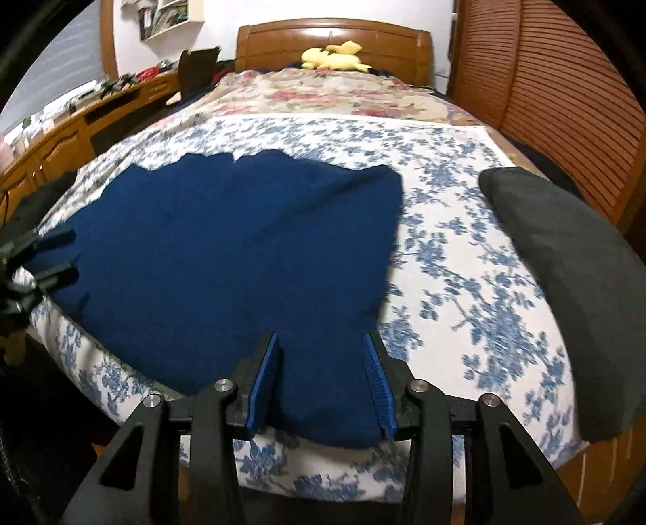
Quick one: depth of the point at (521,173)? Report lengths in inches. approx. 9.8 inches
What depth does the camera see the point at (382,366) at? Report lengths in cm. approx. 9.0 centimeters
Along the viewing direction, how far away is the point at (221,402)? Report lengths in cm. approx. 6.7 centimeters
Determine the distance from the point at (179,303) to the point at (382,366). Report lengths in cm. approx. 16.3 centimeters
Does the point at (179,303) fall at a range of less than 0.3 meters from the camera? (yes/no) yes
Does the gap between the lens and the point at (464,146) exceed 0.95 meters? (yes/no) no
